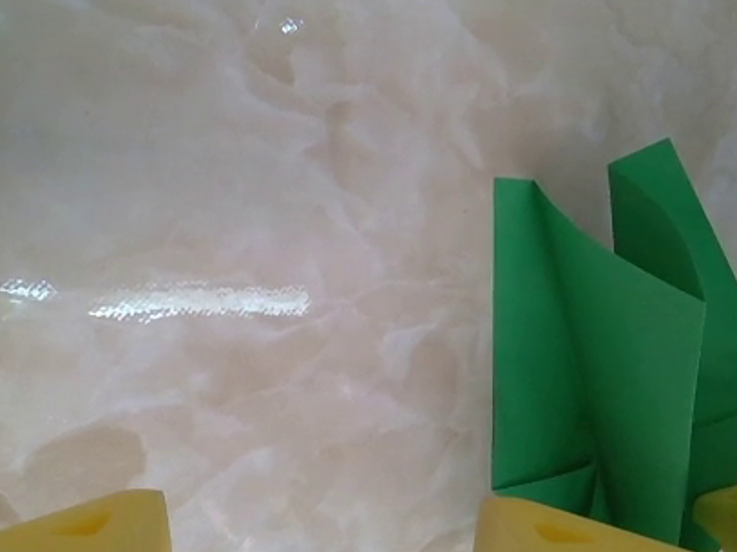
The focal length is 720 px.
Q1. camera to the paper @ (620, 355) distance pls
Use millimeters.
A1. Somewhere near 221 mm.

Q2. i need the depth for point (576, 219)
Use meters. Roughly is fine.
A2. It's 0.25 m away.

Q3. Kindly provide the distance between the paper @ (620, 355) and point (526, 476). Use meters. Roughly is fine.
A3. That's roughly 0.05 m.

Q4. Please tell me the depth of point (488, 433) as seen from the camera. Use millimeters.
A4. Roughly 225 mm from the viewpoint.

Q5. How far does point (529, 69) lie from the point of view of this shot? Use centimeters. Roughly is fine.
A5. The depth is 23 cm.

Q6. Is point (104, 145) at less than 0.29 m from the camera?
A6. Yep

